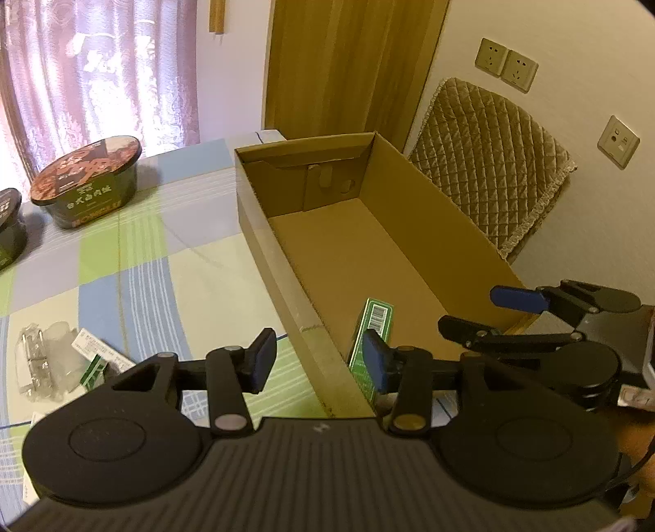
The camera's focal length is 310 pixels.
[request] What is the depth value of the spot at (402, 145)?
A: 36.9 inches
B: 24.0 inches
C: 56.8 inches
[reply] A
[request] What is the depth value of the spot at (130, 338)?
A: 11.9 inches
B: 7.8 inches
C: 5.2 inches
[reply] A
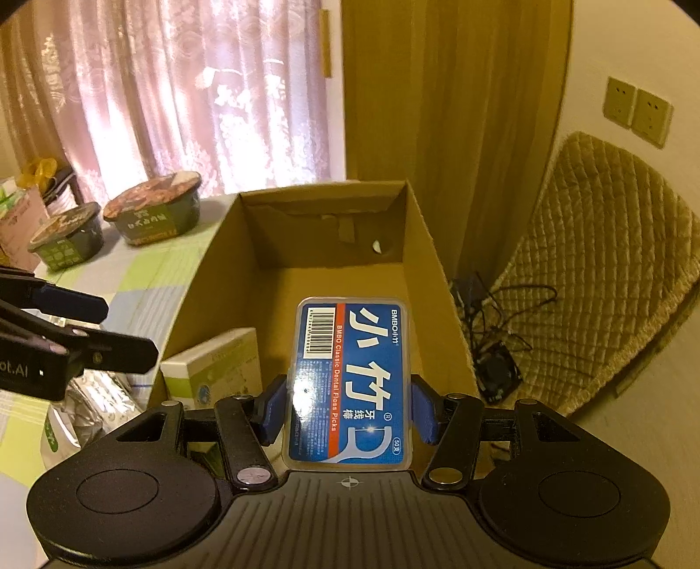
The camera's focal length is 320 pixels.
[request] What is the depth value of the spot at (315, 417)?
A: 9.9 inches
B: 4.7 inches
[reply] B
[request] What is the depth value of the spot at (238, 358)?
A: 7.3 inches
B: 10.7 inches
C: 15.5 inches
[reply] B
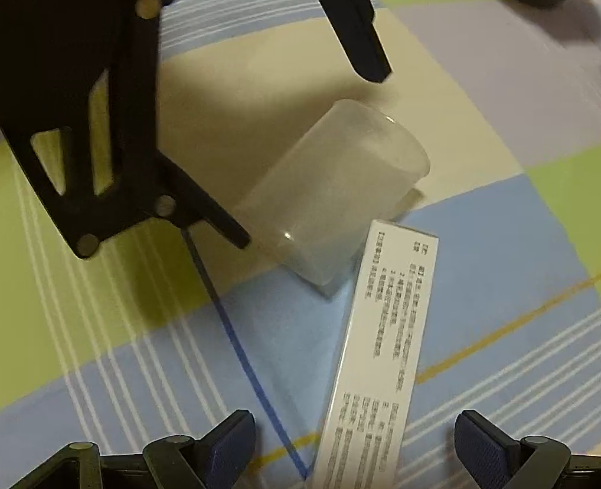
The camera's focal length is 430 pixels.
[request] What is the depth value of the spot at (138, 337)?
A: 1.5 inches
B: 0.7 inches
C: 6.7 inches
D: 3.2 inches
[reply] C
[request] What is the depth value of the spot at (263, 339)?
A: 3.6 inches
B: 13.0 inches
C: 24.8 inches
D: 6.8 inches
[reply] D
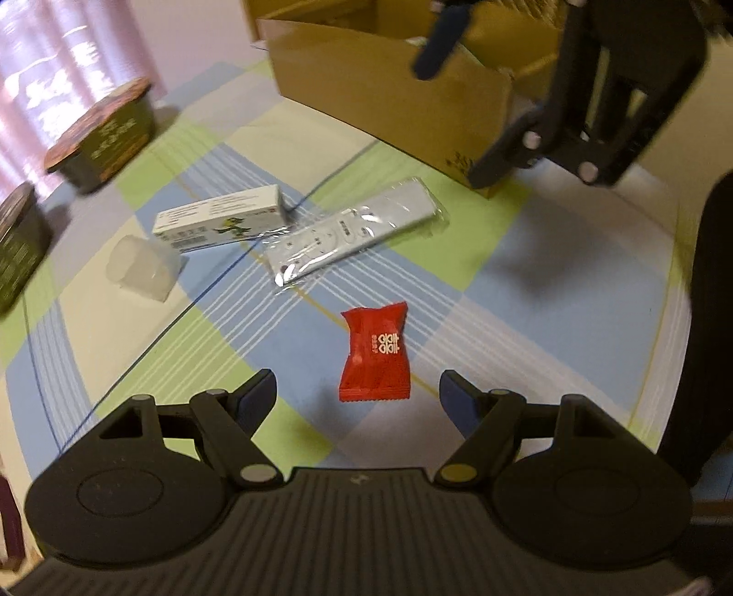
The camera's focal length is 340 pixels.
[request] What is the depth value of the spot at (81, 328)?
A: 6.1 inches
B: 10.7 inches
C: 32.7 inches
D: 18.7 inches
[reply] B
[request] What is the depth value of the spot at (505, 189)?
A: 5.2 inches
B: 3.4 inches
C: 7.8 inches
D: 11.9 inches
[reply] D
